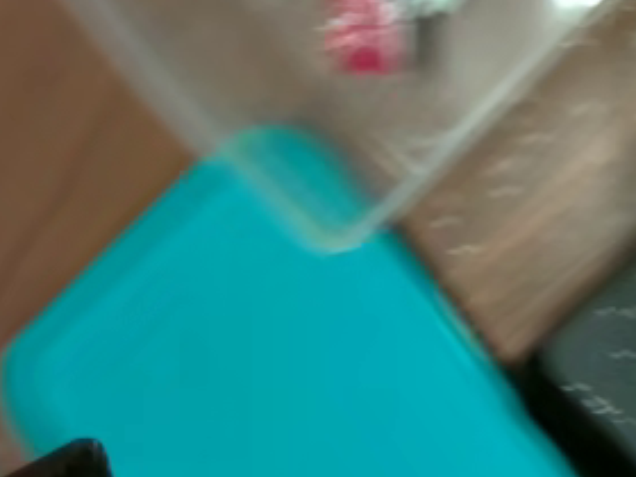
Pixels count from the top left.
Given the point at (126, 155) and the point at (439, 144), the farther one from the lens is the point at (126, 155).
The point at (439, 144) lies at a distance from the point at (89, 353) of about 0.276 metres.
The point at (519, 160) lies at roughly 0.346 metres from the camera.
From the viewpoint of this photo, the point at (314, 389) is 0.433 metres away.
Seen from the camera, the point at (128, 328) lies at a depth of 0.489 metres.
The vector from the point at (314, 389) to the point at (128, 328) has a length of 0.131 metres.
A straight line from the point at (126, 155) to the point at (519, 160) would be 0.236 metres long.
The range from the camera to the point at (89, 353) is 0.509 metres.
